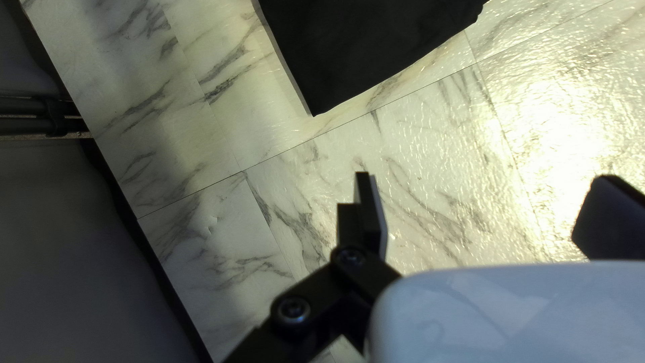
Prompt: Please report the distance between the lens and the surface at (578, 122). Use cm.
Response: 42.4

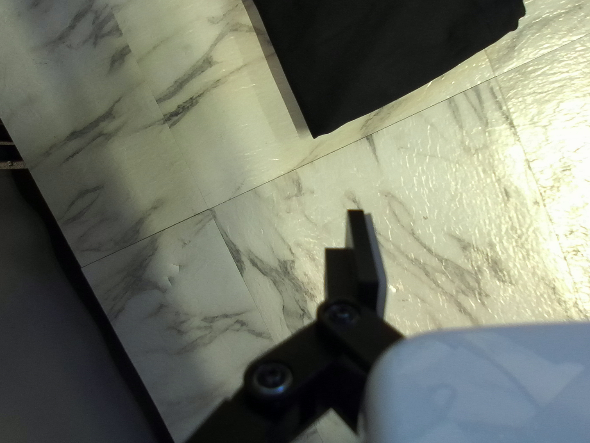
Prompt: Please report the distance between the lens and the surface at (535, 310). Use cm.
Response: 44.4

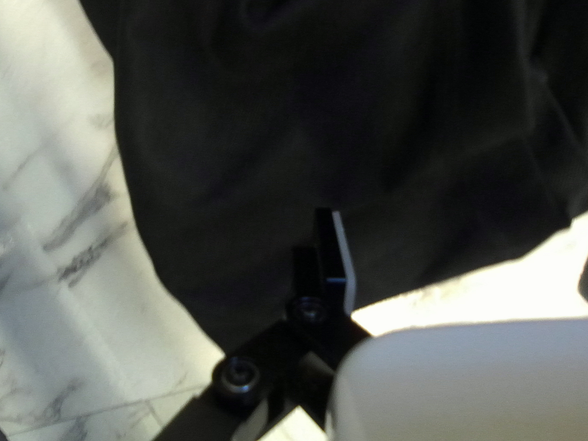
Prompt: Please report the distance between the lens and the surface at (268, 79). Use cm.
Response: 18.2

